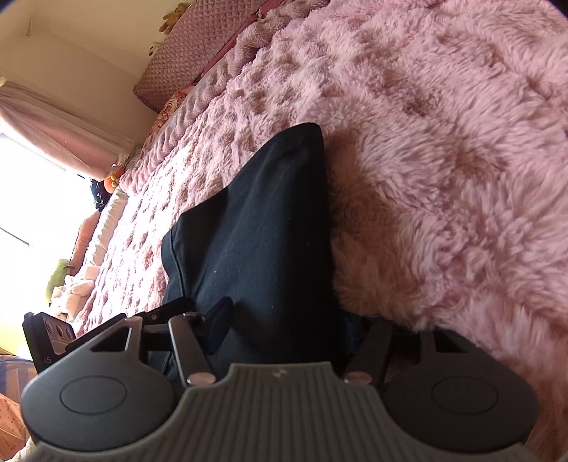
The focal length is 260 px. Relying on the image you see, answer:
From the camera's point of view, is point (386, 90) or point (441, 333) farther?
point (386, 90)

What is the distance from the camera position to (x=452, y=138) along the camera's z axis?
10.2 centimetres

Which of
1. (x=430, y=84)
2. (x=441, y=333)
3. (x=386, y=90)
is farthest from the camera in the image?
(x=386, y=90)

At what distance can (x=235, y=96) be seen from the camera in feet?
1.51

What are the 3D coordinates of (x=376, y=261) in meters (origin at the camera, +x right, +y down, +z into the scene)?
(0.044, 0.010, 0.114)

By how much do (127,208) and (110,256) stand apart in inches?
16.44

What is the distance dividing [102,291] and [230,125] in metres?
0.77

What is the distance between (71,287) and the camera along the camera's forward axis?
3.602ft

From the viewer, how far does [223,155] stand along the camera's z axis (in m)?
0.35

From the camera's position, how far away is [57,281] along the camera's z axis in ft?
4.00

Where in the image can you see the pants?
(263, 231)

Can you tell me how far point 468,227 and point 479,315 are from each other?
0.04m

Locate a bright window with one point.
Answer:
[28,199]

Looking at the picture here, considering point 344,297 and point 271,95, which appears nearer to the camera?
point 344,297

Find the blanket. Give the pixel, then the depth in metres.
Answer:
[444,142], 0.105 metres

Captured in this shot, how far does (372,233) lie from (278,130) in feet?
0.57

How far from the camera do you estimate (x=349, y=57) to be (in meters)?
0.21

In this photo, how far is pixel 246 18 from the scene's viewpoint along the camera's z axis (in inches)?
51.92

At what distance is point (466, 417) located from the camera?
0.04 m

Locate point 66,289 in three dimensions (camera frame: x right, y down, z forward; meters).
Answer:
(-1.193, 0.285, 1.123)
